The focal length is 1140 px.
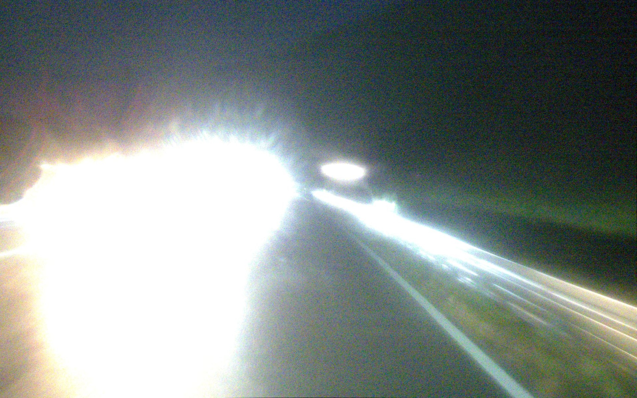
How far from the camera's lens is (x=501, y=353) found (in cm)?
1026

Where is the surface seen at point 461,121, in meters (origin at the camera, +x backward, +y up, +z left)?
(-41.47, 2.68, -5.30)

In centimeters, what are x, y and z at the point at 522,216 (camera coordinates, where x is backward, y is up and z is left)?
(-2523, -47, -457)

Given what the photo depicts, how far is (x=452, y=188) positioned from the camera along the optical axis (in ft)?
140

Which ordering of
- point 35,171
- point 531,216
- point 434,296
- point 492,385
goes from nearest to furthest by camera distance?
point 492,385 < point 434,296 < point 531,216 < point 35,171

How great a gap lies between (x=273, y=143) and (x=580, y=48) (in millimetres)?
49579

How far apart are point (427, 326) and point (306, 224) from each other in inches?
2632

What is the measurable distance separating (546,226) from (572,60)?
11782 millimetres

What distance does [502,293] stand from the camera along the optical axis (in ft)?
44.9

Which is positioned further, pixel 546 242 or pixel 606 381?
pixel 546 242

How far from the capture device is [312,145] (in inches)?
3100

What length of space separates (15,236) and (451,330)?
18651 mm

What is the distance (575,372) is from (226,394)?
2.57 meters

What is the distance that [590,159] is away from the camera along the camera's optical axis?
26.3 meters

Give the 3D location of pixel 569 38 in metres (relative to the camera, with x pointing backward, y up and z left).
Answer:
(-32.48, 4.44, -7.23)

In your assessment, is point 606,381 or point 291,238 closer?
point 606,381

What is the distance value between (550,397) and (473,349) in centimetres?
245

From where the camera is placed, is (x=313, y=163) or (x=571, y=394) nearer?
(x=571, y=394)

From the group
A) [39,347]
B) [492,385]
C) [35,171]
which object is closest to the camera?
[492,385]

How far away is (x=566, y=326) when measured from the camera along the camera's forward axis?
972 cm

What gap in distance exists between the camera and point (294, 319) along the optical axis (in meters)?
12.5

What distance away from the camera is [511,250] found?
21048mm

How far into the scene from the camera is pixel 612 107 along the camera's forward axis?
25.5 meters
